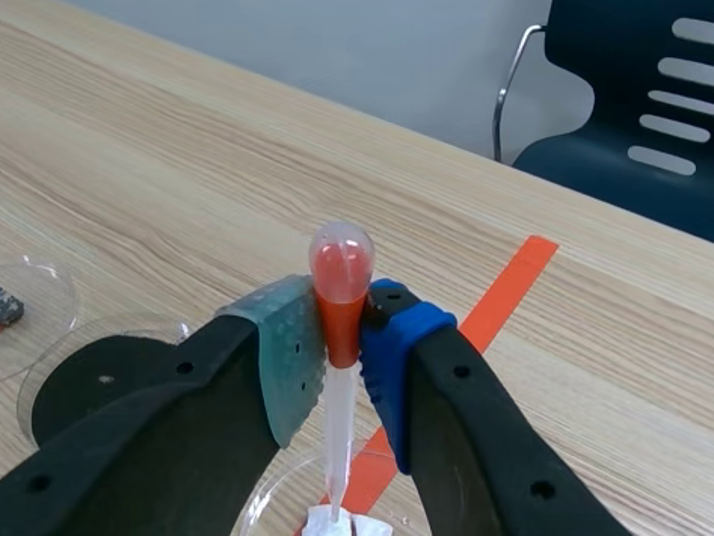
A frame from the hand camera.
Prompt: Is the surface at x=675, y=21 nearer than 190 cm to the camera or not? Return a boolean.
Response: true

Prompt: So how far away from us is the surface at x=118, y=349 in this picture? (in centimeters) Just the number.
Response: 32.0

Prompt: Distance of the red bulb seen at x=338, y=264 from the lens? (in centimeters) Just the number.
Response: 10.7

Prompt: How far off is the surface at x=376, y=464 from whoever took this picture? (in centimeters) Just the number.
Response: 26.7

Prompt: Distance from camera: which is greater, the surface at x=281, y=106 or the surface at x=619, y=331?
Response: surface at x=281, y=106

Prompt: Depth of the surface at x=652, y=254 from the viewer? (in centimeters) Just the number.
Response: 37.1

